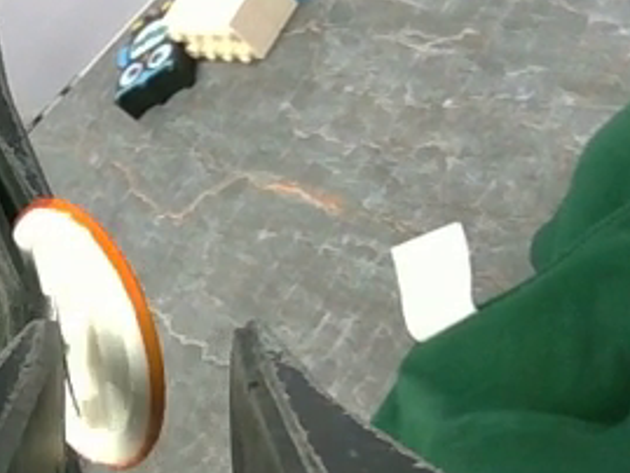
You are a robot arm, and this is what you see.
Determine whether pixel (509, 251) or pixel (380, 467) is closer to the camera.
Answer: Pixel (380, 467).
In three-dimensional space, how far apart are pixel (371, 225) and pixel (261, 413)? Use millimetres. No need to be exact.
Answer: About 324 mm.
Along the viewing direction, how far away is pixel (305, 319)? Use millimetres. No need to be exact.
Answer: About 422 mm.
